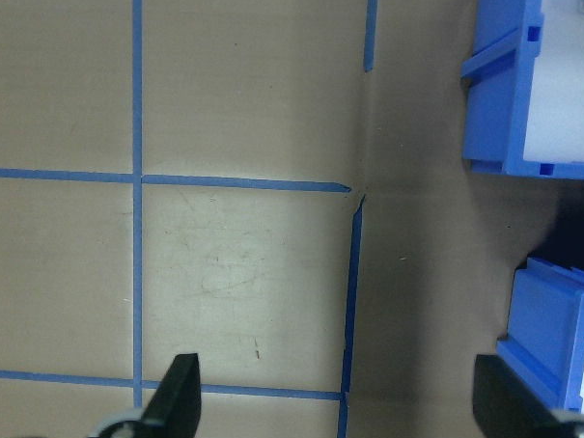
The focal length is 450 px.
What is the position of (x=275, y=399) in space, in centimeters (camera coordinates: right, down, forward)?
(-1.9, 20.7, 51.0)

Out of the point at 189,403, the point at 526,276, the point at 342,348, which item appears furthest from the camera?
the point at 342,348

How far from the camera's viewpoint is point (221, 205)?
48.3 centimetres

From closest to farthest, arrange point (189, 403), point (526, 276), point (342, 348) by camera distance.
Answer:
point (189, 403) < point (526, 276) < point (342, 348)

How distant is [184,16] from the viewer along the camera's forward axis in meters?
0.459

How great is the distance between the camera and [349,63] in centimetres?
45.8

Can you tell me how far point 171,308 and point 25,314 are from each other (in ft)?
0.556

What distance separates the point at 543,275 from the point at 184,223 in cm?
37.3

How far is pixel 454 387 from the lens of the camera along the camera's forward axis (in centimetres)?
50.0

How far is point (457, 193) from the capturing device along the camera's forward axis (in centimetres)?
47.1

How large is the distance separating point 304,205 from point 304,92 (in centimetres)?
11.9

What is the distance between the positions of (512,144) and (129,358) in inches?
17.61

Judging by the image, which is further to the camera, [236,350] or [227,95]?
[236,350]

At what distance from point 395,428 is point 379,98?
368 mm

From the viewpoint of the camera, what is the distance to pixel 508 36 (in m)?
0.349

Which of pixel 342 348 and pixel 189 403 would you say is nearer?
pixel 189 403

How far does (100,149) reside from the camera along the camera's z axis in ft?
1.575

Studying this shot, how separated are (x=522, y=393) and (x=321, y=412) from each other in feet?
1.421

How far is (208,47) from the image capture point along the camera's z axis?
462mm

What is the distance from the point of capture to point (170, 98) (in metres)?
0.470

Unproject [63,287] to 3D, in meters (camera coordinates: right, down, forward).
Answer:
(-0.258, 0.078, 0.502)

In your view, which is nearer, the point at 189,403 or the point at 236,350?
the point at 189,403

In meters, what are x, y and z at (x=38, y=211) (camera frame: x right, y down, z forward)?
(-0.280, -0.008, 0.492)
